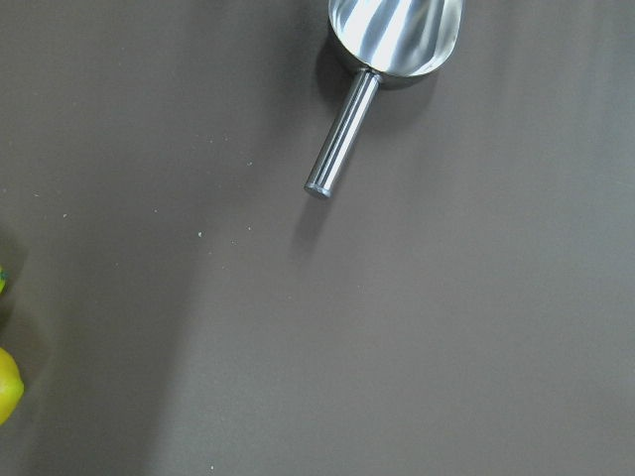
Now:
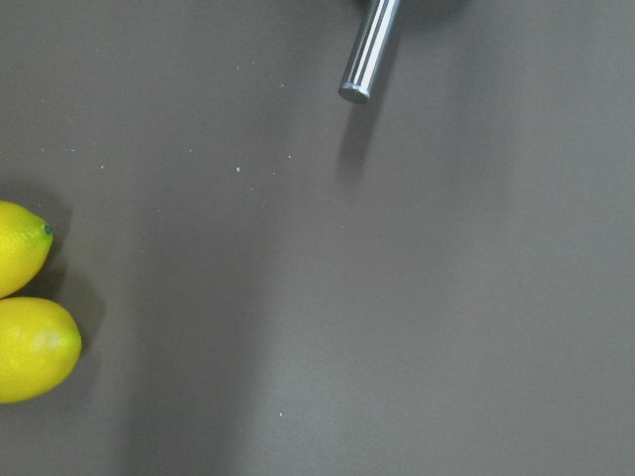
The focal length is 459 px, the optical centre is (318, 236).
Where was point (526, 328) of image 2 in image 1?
[437, 402]
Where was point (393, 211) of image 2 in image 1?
[336, 288]
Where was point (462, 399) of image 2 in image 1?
[377, 460]
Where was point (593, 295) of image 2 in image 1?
[494, 377]
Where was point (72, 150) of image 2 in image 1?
[36, 194]
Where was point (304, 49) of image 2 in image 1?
[274, 134]
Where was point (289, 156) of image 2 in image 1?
[249, 228]
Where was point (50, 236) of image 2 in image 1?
[3, 281]
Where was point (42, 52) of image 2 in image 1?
[17, 95]
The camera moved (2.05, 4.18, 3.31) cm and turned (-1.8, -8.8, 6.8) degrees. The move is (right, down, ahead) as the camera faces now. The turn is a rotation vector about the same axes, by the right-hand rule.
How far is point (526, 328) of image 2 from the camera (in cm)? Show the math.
Same point in image 1: (437, 402)
Lens distortion: small
With the camera's turn undone = (437, 402) rotated by (1.8, 8.8, -6.8) degrees = (533, 375)
Disparity in y = 375 - 328 = 47 px
Pixels from centre = 375 - 236 = 139 px
Depth = (focal length * move down - pixels from centre * move ahead) / disparity = (459 * 4.18 - 139 * 3.31) / 47 = (1918.62 - 460.09) / 47 = 1458.53 / 47 = 31.0 cm
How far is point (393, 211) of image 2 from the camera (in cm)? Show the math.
Same point in image 1: (336, 288)
Lens distortion: small
With the camera's turn undone = (336, 288) rotated by (1.8, 8.8, -6.8) degrees = (413, 268)
Disparity in y = 268 - 211 = 57 px
Pixels from centre = 268 - 236 = 32 px
Depth = (focal length * move down - pixels from centre * move ahead) / disparity = (459 * 4.18 - 32 * 3.31) / 57 = (1918.62 - 105.92) / 57 = 1812.7 / 57 = 31.8 cm
